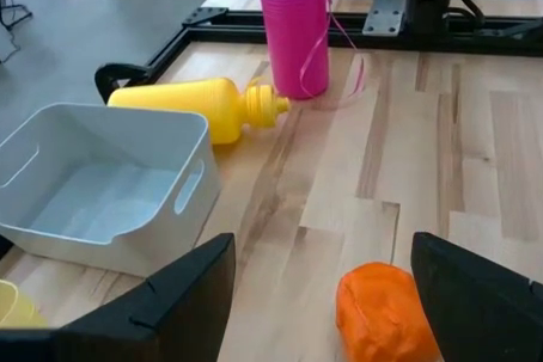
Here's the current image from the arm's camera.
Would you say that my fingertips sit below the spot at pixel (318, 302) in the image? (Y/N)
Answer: N.
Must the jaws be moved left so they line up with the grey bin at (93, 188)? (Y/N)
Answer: Y
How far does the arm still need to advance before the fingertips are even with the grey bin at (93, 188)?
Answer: Something like 289 millimetres.
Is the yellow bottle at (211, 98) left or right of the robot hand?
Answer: My answer: left.
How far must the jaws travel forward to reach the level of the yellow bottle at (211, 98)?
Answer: Close to 314 millimetres.
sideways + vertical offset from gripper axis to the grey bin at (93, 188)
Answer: It's 223 millimetres left and 95 millimetres down.
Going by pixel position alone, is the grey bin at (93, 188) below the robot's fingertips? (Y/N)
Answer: N.
